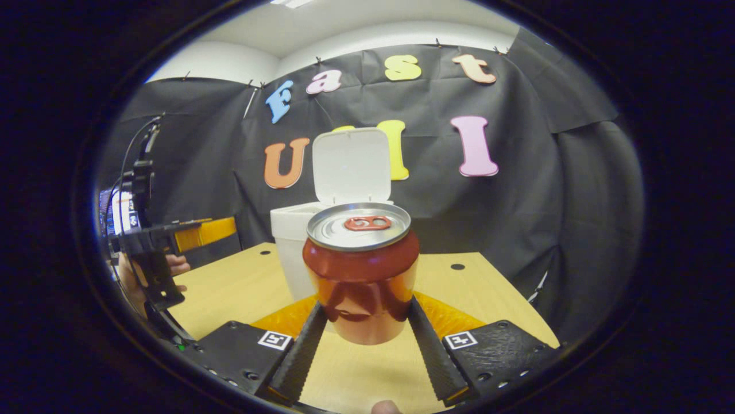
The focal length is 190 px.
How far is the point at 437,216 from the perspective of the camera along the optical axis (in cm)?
71.5

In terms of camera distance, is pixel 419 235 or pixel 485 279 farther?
pixel 419 235

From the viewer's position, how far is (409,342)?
27.5 cm

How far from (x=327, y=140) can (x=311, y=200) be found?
1.707ft

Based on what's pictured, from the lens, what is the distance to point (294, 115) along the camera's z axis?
87.8 cm

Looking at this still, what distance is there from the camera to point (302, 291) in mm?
294

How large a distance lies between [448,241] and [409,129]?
0.573 meters

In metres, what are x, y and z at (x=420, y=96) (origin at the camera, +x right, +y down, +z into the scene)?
(0.237, -0.626, 0.674)

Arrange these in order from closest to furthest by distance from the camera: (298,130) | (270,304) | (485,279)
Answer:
(270,304)
(485,279)
(298,130)

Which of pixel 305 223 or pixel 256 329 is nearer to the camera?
pixel 256 329

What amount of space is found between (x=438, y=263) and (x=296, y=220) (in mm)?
583

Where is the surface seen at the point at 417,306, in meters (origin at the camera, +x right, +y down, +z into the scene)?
(0.033, 0.074, 0.111)

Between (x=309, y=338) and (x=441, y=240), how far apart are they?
0.744 meters

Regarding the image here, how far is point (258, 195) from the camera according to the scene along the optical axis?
38.06 inches

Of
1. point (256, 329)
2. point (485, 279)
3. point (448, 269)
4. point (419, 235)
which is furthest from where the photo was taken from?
point (419, 235)

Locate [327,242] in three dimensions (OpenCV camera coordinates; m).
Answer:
(-0.020, 0.015, 0.082)

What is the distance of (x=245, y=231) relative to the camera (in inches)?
40.85

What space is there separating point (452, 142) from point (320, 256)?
0.755 meters

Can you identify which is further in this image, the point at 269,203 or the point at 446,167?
the point at 269,203

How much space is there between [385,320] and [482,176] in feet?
2.376

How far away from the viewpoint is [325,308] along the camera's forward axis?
0.341ft

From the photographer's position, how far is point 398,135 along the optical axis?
2.374ft

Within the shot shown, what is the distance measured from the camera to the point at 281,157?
91.5 cm
